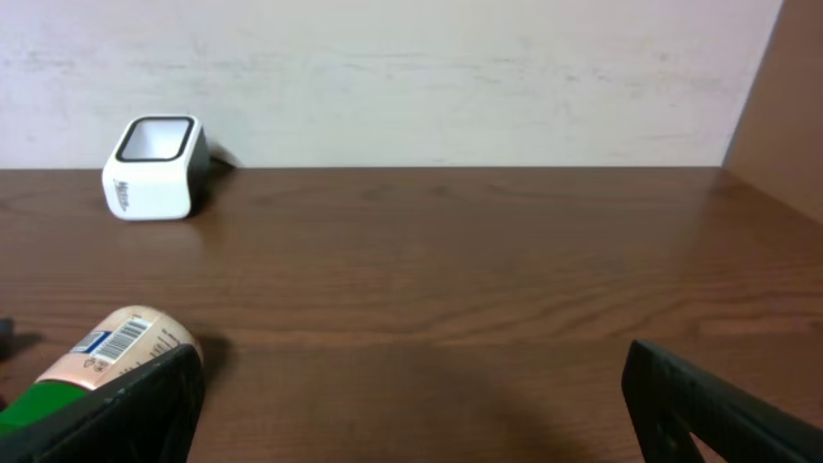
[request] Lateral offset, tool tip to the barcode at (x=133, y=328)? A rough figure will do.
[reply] 16 cm to the left.
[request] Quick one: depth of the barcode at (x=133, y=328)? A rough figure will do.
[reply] 24 cm.
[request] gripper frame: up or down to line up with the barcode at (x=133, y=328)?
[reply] Down.
